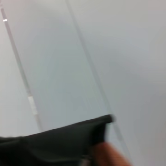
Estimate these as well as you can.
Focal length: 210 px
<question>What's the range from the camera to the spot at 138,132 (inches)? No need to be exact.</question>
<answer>19in</answer>
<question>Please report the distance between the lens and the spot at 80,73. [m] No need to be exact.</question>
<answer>0.57m</answer>
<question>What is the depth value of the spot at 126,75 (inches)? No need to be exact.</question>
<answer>21in</answer>
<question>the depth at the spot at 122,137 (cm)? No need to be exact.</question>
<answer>50cm</answer>
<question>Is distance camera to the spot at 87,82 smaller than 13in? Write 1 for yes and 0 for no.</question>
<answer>0</answer>
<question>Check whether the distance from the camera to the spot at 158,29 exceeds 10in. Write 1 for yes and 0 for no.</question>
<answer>1</answer>
